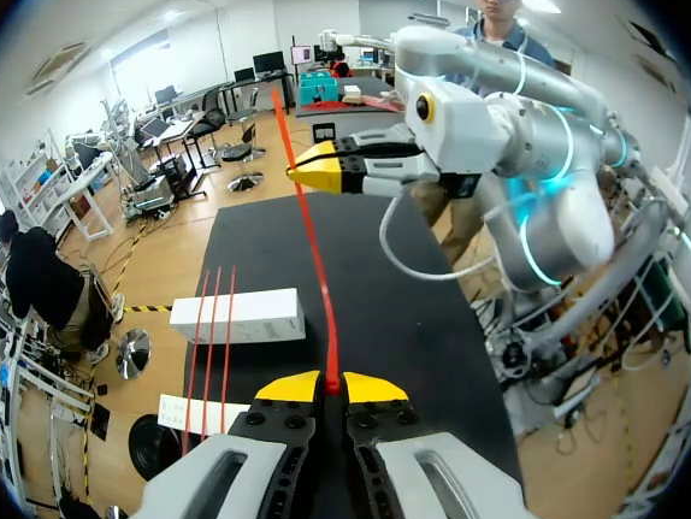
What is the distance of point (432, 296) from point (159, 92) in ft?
19.317

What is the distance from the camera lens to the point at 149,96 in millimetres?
3383

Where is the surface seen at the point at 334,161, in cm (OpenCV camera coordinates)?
(-0.9, -8.4, 20.7)

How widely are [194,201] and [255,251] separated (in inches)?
84.23

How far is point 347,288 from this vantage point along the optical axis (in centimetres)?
61.2

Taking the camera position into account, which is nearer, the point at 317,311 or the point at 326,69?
the point at 317,311

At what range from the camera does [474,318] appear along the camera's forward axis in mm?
550

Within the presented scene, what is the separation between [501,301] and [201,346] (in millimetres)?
1294

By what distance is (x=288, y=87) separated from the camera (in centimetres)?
371.1

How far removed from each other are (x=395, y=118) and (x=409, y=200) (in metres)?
1.098

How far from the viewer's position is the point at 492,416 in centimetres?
38.9

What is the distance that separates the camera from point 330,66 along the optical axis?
2947mm

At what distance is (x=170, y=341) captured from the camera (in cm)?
127.4

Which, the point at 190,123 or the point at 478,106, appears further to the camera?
the point at 190,123

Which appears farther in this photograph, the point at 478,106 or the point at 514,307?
the point at 514,307

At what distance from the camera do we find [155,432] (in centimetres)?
49.3

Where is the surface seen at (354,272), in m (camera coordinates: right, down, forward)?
(0.023, 0.034, 0.645)

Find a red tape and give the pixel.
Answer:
(314,255)
